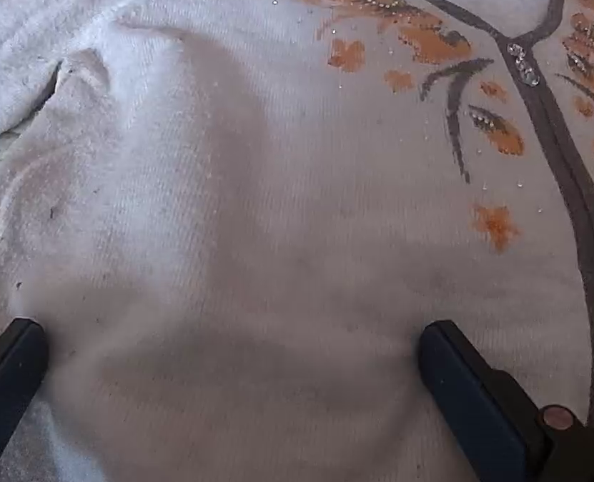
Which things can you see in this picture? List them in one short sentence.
I can see a pale piece of fabric printed with flowers, dark stems and shiny dots, and two dark gripper fingers.
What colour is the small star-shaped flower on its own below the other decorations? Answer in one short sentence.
The small flower is orange.
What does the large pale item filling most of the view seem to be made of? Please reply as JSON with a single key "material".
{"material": "soft knit fabric"}
For this image, determine the depth of the point at (101, 188).
The camera is 12.8 cm from the point at (101, 188).
